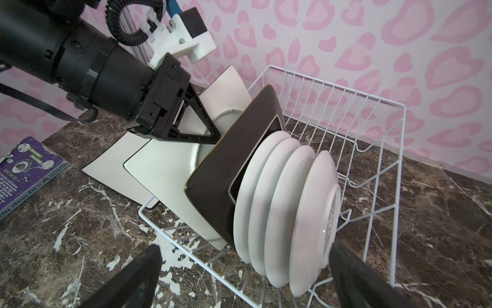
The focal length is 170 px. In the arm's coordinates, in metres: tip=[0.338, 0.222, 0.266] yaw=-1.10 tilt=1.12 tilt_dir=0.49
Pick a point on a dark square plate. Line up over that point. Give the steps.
Dark square plate: at (213, 186)
Spot straight below the gripper: (246, 281)
Error right in the image ~ -0.033 m
Error up in the image ~ 0.068 m
Image right, in the arm's axes = (cos(yaw), sin(yaw)) = (cos(-1.10), sin(-1.10)) = (0.454, -0.891)
Image up, in the arm's axes = (-sin(yaw), cos(yaw)) = (0.891, 0.454)
Move = error right * image right + error up * image up = -0.033 * (0.454, -0.891) + 0.068 * (0.891, 0.454) = (0.046, 0.060) m
Goal = tip + move = (0.338, 0.222) + (0.046, 0.060) = (0.384, 0.282) m
Distance to move = sqrt(0.046**2 + 0.060**2) = 0.076 m
Lined up before the move (within 0.02 m)? 0.076 >= 0.02, so no
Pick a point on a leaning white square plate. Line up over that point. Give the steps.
Leaning white square plate: at (160, 181)
Spot straight below the gripper: (246, 281)
Error right in the image ~ -0.095 m
Error up in the image ~ 0.078 m
Image right, in the arm's axes = (cos(yaw), sin(yaw)) = (cos(-1.10), sin(-1.10)) = (0.454, -0.891)
Image up, in the arm's axes = (-sin(yaw), cos(yaw)) = (0.891, 0.454)
Move = error right * image right + error up * image up = -0.095 * (0.454, -0.891) + 0.078 * (0.891, 0.454) = (0.026, 0.120) m
Goal = tip + move = (0.338, 0.222) + (0.026, 0.120) = (0.364, 0.342) m
Distance to move = sqrt(0.026**2 + 0.120**2) = 0.123 m
Lined up before the move (within 0.02 m)? 0.123 >= 0.02, so no
